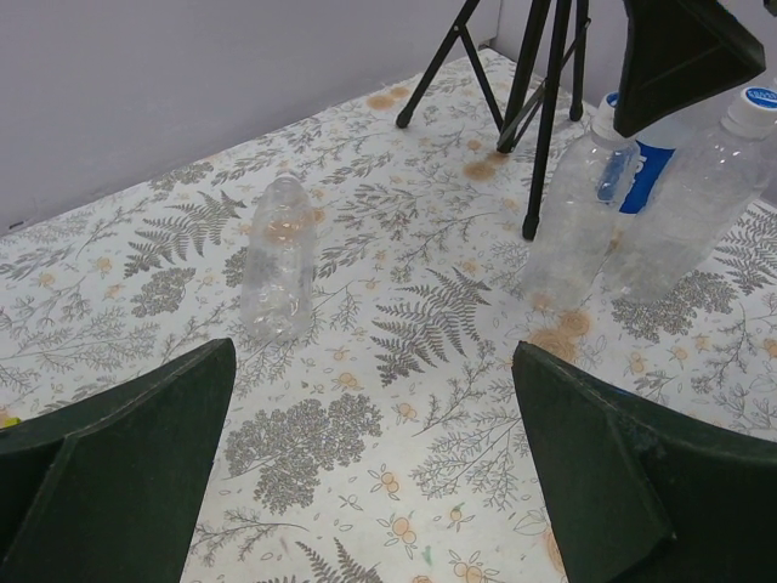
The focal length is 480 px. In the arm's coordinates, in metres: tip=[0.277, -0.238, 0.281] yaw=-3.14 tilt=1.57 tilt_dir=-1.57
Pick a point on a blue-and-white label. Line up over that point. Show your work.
Blue-and-white label: pixel (653, 158)
Spot straight below the gripper: (369, 546)
Offset right in the picture: about 0.245 m
Offset up in the picture: about 0.281 m
Picture right, in the arm's axes = (cos(yaw), sin(yaw)) = (cos(-3.14), sin(-3.14)) = (-1.000, -0.002)
Picture up, in the arm's axes = (-sin(yaw), cos(yaw)) = (0.002, -1.000)
Move = offset right * picture right + offset up * picture up = 0.245 * (-1.000, -0.002) + 0.281 * (0.002, -1.000) = (-0.244, -0.281) m
New position = tip + move = (0.277, -0.238) + (-0.244, -0.281) = (0.033, -0.519) m
Distance to move = sqrt((-0.244)^2 + (-0.281)^2) = 0.372 m
Lined up already (within 0.02 m)? 0.372 >= 0.02, so no
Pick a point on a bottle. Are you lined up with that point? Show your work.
Bottle: pixel (719, 175)
Spot straight below the gripper: (369, 546)
Offset right in the picture: about 0.259 m
Offset up in the picture: about 0.219 m
Picture right, in the arm's axes = (cos(yaw), sin(yaw)) = (cos(-3.14), sin(-3.14)) = (-1.000, -0.002)
Picture up, in the arm's axes = (-sin(yaw), cos(yaw)) = (0.002, -1.000)
Move = offset right * picture right + offset up * picture up = 0.259 * (-1.000, -0.002) + 0.219 * (0.002, -1.000) = (-0.259, -0.220) m
New position = tip + move = (0.277, -0.238) + (-0.259, -0.220) = (0.018, -0.458) m
Distance to move = sqrt((-0.259)^2 + (-0.220)^2) = 0.340 m
Lined up (within 0.02 m)? 0.340 >= 0.02, so no
